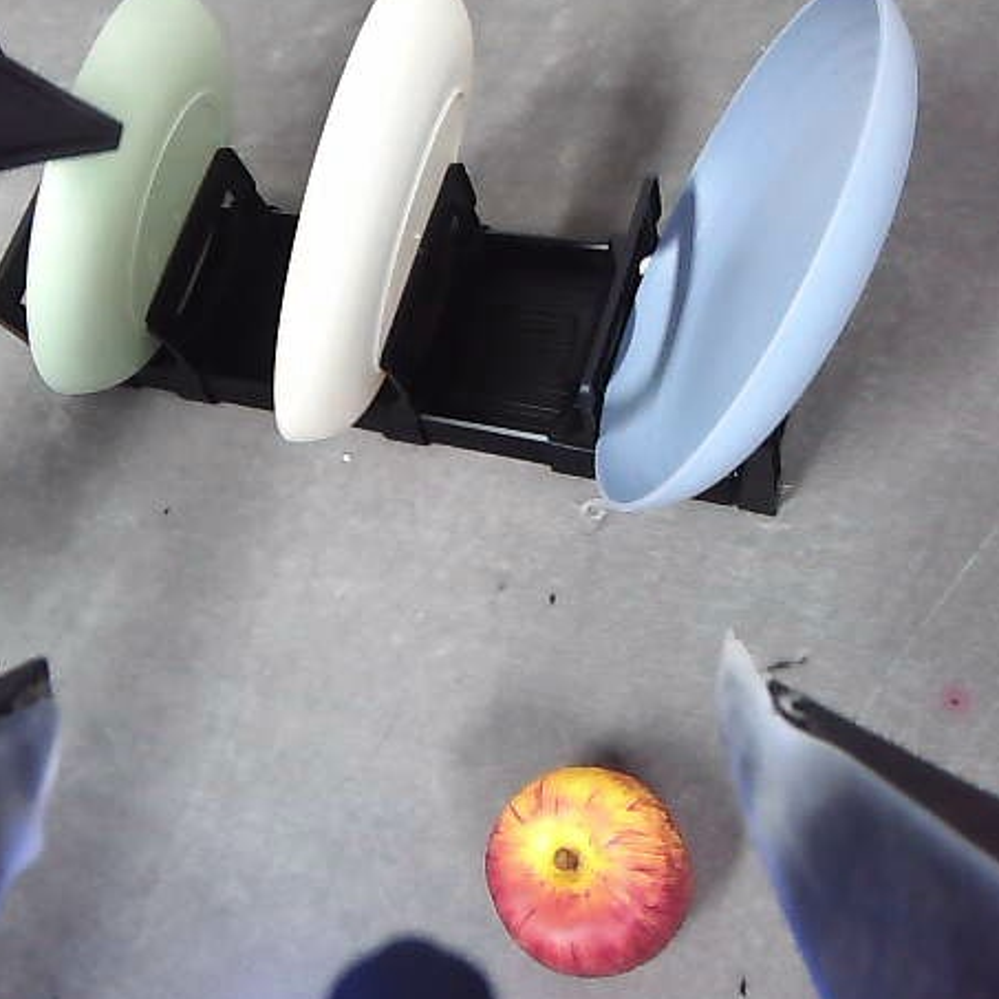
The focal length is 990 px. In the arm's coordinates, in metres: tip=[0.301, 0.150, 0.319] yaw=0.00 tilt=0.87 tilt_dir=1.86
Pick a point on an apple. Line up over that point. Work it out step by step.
Apple: pixel (589, 869)
Going straight down, the gripper lands at: (615, 869)
Offset right in the image ≈ -0.009 m
Offset up in the image ≈ 0.001 m
Image right, in the arm's axes = (cos(yaw), sin(yaw)) = (cos(0.00), sin(0.00)) = (1.000, 0.000)
Image up, in the arm's axes = (-sin(yaw), cos(yaw)) = (0.000, 1.000)
Move = offset right · image right + offset up · image up = -0.009 · (1.000, 0.000) + 0.001 · (0.000, 1.000) = (-0.009, 0.001) m
Target = tip + move = (0.301, 0.150) + (-0.009, 0.001) = (0.292, 0.151) m
Length of the move = √((-0.009)² + 0.001²) = 0.009 m
Lined up already (within 0.02 m)? 0.009 < 0.02, so yes
